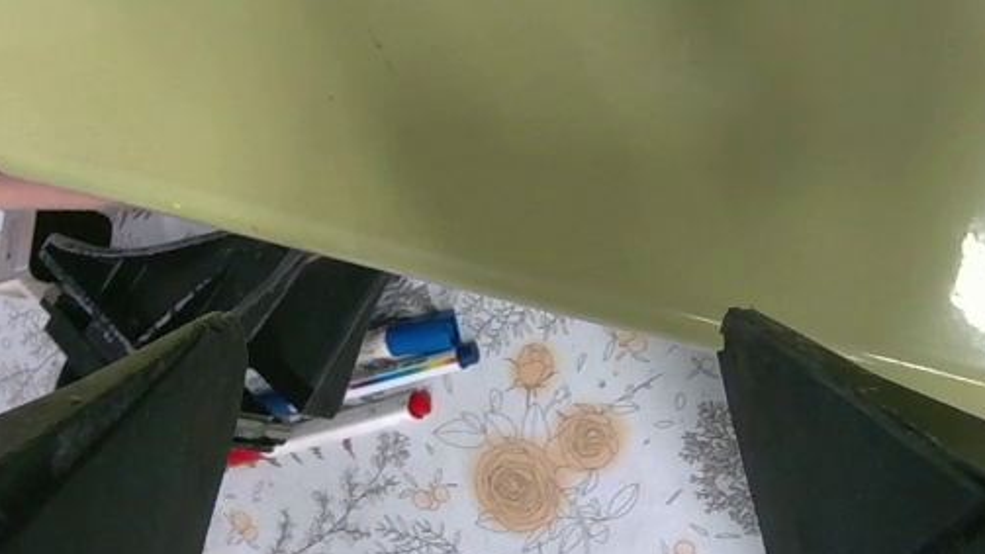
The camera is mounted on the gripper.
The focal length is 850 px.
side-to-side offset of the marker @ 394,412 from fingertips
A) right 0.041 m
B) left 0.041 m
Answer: B
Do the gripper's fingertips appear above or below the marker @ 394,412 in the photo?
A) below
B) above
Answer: B
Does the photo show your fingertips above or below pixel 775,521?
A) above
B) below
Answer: A
